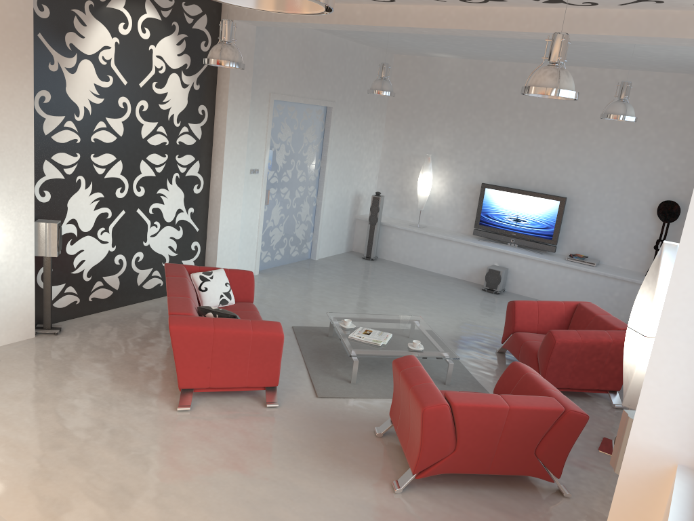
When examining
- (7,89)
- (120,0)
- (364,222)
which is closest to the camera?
(7,89)

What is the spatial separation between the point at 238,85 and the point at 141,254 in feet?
7.63

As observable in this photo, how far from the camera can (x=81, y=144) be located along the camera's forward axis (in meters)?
5.93

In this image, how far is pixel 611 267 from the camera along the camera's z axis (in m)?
9.05

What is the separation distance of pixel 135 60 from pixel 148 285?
251 centimetres

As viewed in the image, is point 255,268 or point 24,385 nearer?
point 24,385

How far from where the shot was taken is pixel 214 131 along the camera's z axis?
737 centimetres

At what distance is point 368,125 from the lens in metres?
10.4

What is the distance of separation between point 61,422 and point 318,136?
240 inches

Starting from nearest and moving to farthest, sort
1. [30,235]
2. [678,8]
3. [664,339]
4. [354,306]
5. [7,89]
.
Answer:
1. [664,339]
2. [678,8]
3. [7,89]
4. [30,235]
5. [354,306]

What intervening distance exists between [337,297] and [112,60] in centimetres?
396

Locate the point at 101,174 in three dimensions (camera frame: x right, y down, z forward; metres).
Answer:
(-2.53, -0.88, 6.19)

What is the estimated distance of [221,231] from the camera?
300 inches

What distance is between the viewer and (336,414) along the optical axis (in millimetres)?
5009

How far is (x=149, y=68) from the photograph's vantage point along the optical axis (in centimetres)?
638

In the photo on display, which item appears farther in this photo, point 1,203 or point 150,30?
point 150,30

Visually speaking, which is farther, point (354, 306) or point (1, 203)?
point (354, 306)

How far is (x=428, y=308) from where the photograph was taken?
8150 millimetres

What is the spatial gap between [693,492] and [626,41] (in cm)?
407

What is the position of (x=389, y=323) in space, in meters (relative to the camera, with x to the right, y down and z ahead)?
(0.46, 0.68, 6.47)

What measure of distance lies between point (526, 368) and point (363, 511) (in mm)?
1702

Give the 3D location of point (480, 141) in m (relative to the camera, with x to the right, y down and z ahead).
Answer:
(2.22, -1.98, 10.01)

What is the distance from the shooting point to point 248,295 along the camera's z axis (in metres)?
6.32
